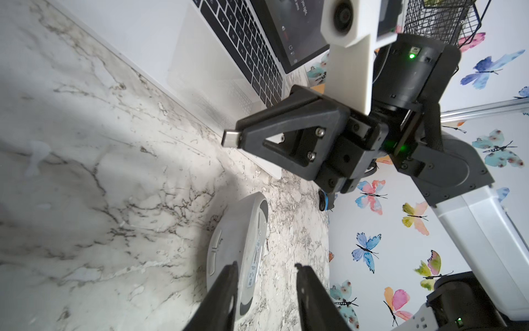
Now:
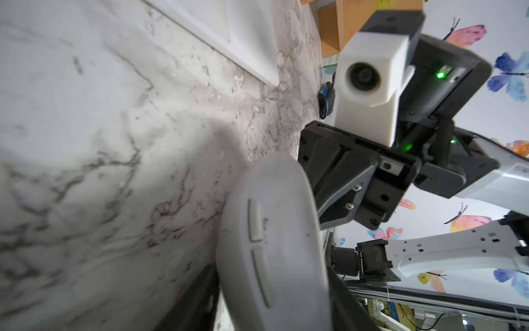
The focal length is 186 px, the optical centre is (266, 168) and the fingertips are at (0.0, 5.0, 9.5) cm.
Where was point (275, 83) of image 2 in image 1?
[278, 177]
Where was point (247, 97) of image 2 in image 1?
[260, 181]
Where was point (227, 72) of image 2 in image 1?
[252, 169]
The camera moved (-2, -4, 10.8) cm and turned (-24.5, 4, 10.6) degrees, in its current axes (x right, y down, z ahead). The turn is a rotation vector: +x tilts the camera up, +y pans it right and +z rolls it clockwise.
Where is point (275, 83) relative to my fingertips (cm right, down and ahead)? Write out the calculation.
Match in image 1: (278, 177)
Lens distortion: small
Corrected for the turn = (278, 177) rotated by (24.5, -4, -10.6) degrees = (259, 93)
Shift in x = 259 − 275 = -16 px
Pixels from centre = 259 − 266 = -7 px
Depth = (focal length × move right − pixels from centre × move ahead) / shift = (186 × (-2) − (-7) × 10.8) / (-16) = (-372 − (-75.6)) / (-16) = -296.4 / (-16) = 18.5 cm
Right of the camera ≈ 0.8 cm
Down from the camera ≈ -7.9 cm
Offset = (right, down, depth) − fingertips = (0.8, -7.9, 18.5) − (0.0, 5.0, 9.5) = (0.8, -12.9, 9.0) cm
Between the fingers? no
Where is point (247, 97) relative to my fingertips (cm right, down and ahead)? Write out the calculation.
Match in image 1: (260, 181)
Lens distortion: small
Corrected for the turn = (260, 181) rotated by (24.5, -4, -10.6) degrees = (241, 101)
Shift in x = 241 − 247 = -6 px, too small to triangulate
Depth ≈ 14.8 cm
Right of the camera ≈ -1.6 cm
Down from the camera ≈ -5.3 cm
Offset = (right, down, depth) − fingertips = (-1.6, -5.3, 14.8) − (0.0, 5.0, 9.5) = (-1.6, -10.3, 5.3) cm
Between the fingers? no
